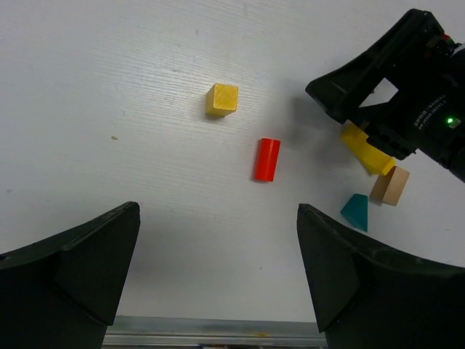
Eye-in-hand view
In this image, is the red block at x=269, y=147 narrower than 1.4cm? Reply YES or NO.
NO.
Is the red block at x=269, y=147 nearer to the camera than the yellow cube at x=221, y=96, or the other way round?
I'd say the yellow cube.
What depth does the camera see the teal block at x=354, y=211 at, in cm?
The depth is 37.4cm.
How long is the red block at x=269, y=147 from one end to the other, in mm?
50mm, roughly.
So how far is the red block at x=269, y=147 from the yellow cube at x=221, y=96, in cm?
About 8.6cm.
